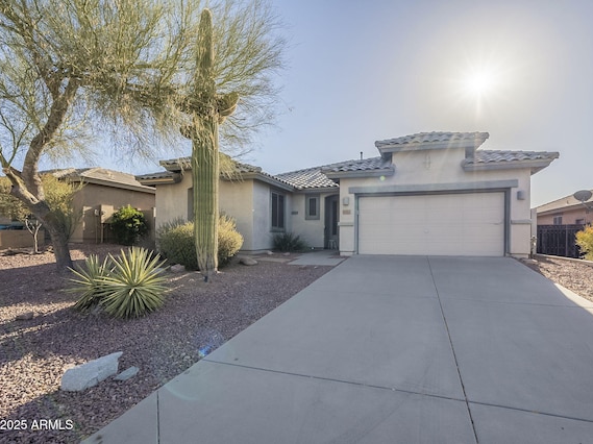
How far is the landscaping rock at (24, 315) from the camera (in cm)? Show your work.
Endpoints: (15, 319), (34, 314)
True size ~ 32.1 cm
Size in the image = sqrt((34 - 15)**2 + (319 - 314)**2) = 20 px
Focal length ~ 290 px
Depth = focal length * true size / size in the image = 290 * 32.1 / 20 = 465.4 cm
